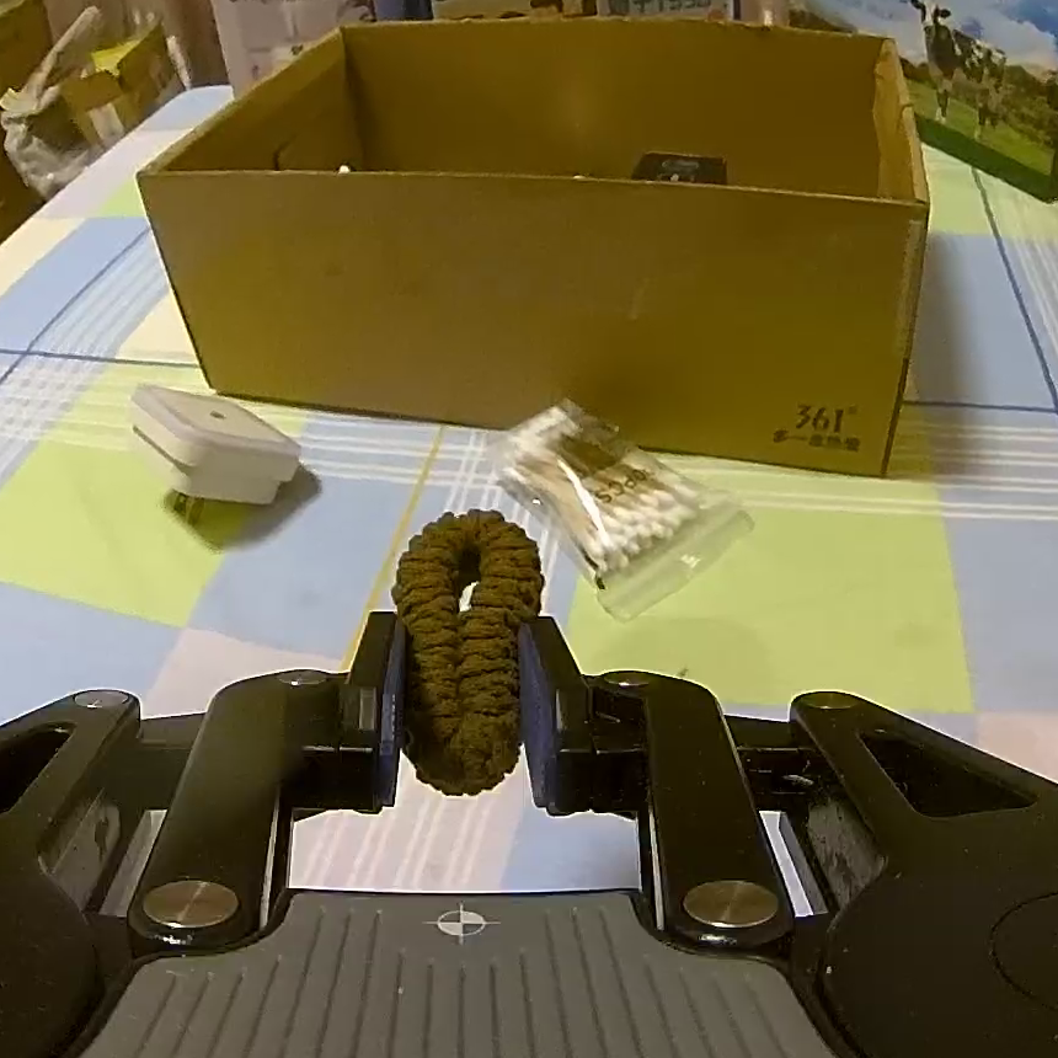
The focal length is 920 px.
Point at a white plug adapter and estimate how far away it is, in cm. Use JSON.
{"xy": [217, 444], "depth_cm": 35.7}
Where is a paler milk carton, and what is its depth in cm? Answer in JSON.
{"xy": [967, 11], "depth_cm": 51.3}
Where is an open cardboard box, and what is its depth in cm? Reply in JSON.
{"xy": [536, 294], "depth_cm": 35.8}
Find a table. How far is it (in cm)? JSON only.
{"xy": [1016, 614], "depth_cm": 29.3}
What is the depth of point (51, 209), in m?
0.698
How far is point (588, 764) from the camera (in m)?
0.089
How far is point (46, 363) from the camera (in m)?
0.519
